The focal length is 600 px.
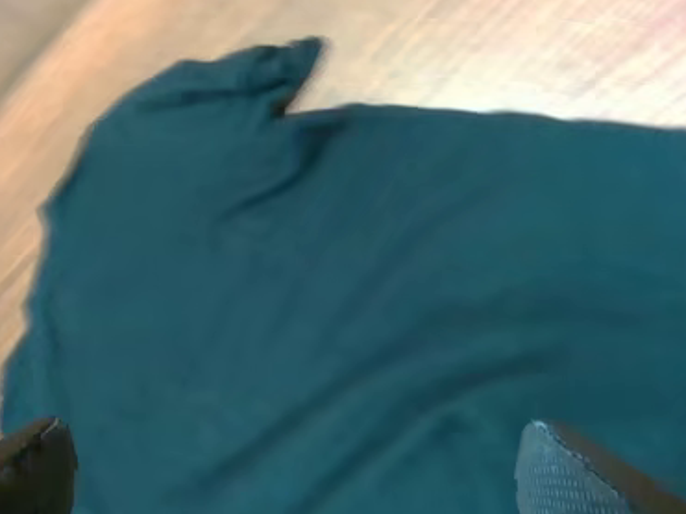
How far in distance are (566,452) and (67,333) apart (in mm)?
467

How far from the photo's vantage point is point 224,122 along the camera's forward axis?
44.6 cm

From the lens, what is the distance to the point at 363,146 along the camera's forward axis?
1.312ft

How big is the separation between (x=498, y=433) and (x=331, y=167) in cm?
19.4

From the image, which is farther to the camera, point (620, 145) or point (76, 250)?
point (76, 250)

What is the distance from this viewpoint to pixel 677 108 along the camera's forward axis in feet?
1.095

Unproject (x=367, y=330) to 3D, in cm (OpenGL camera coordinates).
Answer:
(1.4, -4.5, -38.1)

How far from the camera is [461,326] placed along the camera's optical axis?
36.0 cm

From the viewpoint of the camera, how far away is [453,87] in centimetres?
38.3

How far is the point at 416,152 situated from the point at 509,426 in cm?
17.1

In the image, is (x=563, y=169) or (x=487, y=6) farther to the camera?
(x=487, y=6)

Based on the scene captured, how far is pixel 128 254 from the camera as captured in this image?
18.22 inches

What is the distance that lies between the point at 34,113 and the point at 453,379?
1.447 feet

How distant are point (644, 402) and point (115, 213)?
38.7 centimetres

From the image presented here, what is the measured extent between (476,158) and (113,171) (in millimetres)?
293

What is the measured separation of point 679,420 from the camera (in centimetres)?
31.4

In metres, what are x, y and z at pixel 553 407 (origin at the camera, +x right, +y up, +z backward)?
(0.112, -0.081, -0.335)

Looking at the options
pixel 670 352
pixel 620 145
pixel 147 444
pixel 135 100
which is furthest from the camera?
pixel 135 100

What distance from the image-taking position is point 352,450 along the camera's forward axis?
373 millimetres

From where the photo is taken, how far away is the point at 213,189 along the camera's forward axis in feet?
1.446

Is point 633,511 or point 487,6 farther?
point 487,6

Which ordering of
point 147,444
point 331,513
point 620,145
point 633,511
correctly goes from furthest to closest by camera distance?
point 147,444
point 331,513
point 620,145
point 633,511

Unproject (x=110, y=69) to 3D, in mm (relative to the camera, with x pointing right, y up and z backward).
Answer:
(-204, 164, -502)
